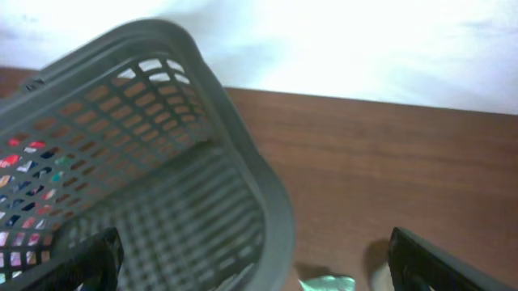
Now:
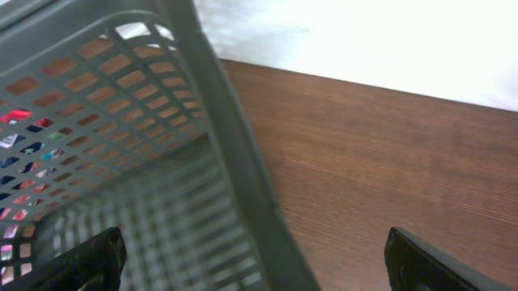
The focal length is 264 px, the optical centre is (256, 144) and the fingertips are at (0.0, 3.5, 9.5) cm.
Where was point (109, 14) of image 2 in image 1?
[135, 55]
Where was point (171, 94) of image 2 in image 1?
[171, 111]
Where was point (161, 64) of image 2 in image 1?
[166, 87]
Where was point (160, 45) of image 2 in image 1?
[168, 73]
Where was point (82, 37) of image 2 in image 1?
[115, 72]
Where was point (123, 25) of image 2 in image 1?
[144, 61]
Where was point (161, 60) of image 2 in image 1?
[167, 84]
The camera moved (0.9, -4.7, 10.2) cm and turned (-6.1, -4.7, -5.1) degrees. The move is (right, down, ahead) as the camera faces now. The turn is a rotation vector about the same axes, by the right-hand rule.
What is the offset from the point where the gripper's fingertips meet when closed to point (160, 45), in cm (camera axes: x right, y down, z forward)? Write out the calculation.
In image 1: (168, 73)
Lens distortion: small
Without the rotation = (168, 73) rotated by (6.1, 4.7, 5.1) degrees = (197, 37)
Disparity in x = 197 - 160 = 37 px
Pixels from centre = 197 - 256 = -59 px
Depth = (focal length * move right - pixels from centre * move ahead) / disparity = (264 * 0.9 - (-59) * 10.2) / 37 = (237.6 - (-601.8)) / 37 = 839.4 / 37 = 22.7 cm
Right of the camera = (x - centre x) * depth / focal length = (160 - 256) * 22.7 / 264 = -8.3 cm
Down from the camera = (y - centre y) * depth / focal length = (45 - 144) * 22.7 / 264 = -8.5 cm
From the fingertips = (right, down, depth) - fingertips = (-8.3, -8.5, 22.7) - (0.0, 3.5, 9.5) = (-8.3, -12.0, 13.2) cm
Would closing now pinch that exact spot? no
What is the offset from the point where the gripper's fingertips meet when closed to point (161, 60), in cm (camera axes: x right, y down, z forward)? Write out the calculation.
In image 1: (167, 84)
Lens distortion: small
Without the rotation = (167, 84) rotated by (6.1, 4.7, 5.1) degrees = (195, 49)
Disparity in x = 195 - 161 = 34 px
Pixels from centre = 195 - 256 = -61 px
Depth = (focal length * move right - pixels from centre * move ahead) / disparity = (264 * 0.9 - (-61) * 10.2) / 34 = (237.6 - (-622.2)) / 34 = 859.8 / 34 = 25.3 cm
Right of the camera ≈ -9.2 cm
Down from the camera ≈ -8.2 cm
From the fingertips = (right, down, depth) - fingertips = (-9.2, -8.2, 25.3) - (0.0, 3.5, 9.5) = (-9.2, -11.7, 15.8) cm
Would closing now pinch that exact spot? no
